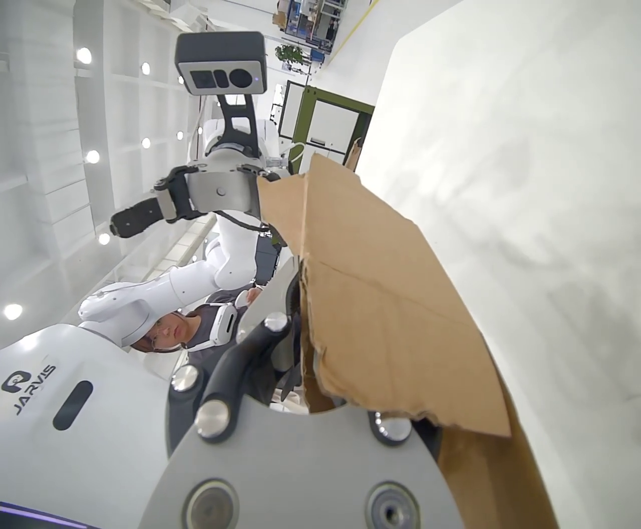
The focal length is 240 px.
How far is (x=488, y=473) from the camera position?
2.70 inches

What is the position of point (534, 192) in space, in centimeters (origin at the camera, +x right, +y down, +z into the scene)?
(18.9, -5.4, 19.2)

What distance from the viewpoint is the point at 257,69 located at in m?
0.176

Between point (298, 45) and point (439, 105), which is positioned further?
point (298, 45)

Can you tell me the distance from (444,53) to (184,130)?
24.426 ft

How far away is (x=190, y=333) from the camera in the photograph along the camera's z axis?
0.938 m

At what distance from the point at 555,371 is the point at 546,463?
0.065 m

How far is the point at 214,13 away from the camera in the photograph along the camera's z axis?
4.506 meters

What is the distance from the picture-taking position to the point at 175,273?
1.756ft

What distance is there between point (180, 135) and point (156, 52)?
5.951 ft

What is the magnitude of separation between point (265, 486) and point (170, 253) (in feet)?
22.463

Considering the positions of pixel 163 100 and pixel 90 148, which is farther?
pixel 163 100

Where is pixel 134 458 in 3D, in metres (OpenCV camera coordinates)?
(-0.253, 0.287, 0.308)

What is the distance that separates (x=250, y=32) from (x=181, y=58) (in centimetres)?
5.5

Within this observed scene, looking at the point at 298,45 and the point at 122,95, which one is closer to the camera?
the point at 122,95

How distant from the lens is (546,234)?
0.585 feet

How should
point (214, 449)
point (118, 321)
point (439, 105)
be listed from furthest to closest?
point (118, 321)
point (439, 105)
point (214, 449)

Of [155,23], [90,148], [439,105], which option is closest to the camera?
[439,105]

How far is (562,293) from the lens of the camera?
6.33 inches

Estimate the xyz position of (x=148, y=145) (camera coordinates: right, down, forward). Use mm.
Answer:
(-3647, -2421, 5066)

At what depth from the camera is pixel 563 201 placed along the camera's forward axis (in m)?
0.168

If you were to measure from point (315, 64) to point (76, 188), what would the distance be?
5.278 metres

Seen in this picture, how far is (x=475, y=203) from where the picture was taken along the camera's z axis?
0.828 feet
